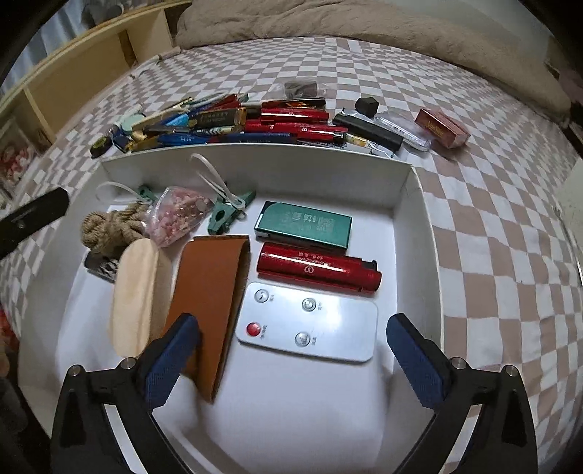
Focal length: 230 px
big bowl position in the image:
Not in view.
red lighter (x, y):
(317, 269)
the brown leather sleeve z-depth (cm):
13
